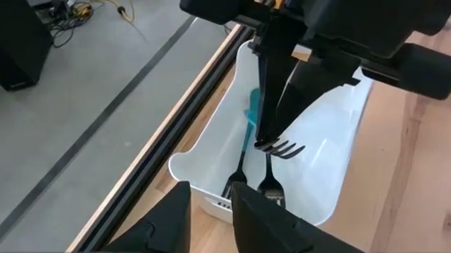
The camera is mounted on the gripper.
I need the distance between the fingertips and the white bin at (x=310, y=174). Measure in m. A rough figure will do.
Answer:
About 0.22 m.
